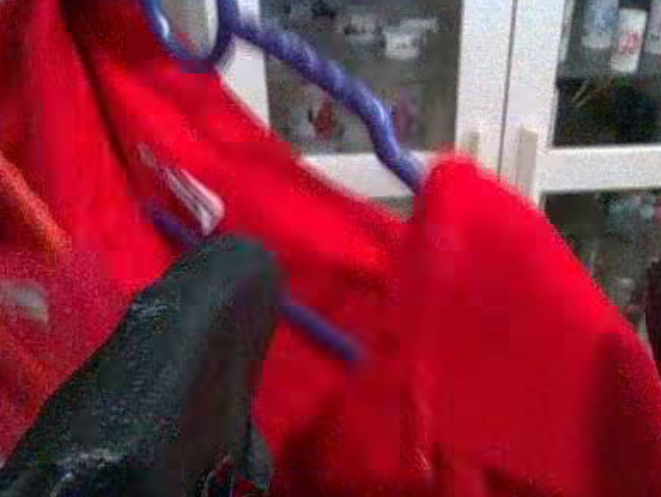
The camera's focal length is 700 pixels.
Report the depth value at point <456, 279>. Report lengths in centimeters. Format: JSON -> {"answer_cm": 10.9}
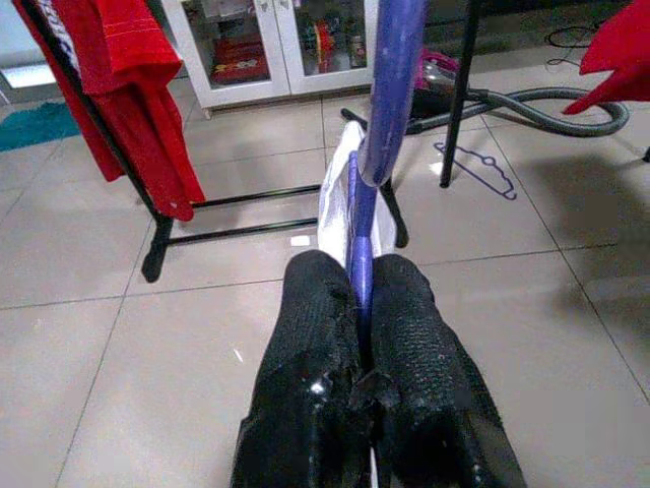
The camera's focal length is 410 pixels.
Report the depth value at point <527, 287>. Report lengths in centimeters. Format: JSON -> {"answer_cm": 89.6}
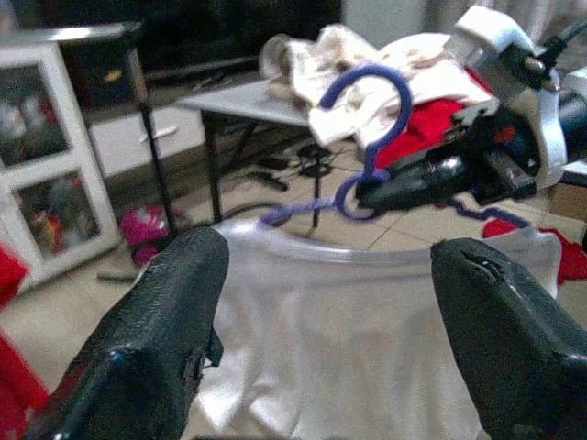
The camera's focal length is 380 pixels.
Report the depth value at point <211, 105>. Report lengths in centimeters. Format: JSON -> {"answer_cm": 95.4}
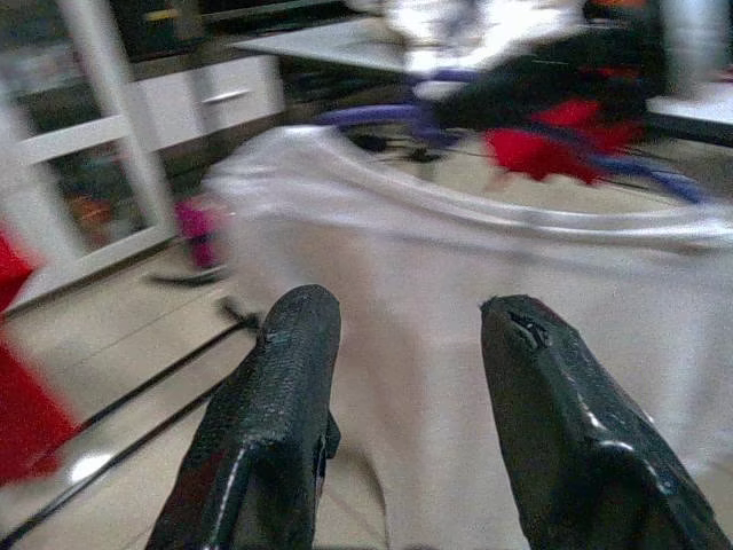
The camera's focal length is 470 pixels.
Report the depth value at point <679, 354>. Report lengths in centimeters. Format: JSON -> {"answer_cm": 26.9}
